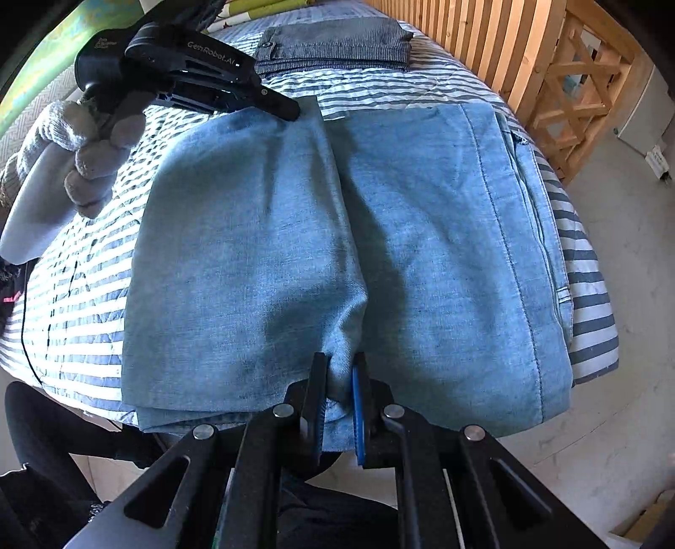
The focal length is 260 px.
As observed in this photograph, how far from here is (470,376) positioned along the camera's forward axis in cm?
12.9

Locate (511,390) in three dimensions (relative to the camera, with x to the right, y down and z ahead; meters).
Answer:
(0.105, 0.059, 0.122)

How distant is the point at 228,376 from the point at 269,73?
42.7cm

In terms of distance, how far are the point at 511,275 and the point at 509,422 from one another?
0.307 ft

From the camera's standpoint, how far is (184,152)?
17.1cm

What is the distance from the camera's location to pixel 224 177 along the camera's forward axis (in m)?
0.164

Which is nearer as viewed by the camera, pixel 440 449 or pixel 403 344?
pixel 440 449

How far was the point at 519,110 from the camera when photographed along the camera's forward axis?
0.240 metres

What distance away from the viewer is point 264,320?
0.422 ft

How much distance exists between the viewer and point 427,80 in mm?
259

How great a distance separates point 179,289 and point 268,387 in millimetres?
85

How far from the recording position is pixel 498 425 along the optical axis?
11.8 cm

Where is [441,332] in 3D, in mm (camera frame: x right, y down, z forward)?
(59, 23, 136)

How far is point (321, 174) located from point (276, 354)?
0.114 m

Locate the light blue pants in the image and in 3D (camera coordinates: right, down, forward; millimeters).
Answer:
(262, 253), at (-43, -22, 145)

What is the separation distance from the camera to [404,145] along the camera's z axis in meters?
0.177

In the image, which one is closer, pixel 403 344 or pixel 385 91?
pixel 403 344

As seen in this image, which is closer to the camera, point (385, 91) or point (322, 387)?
point (322, 387)
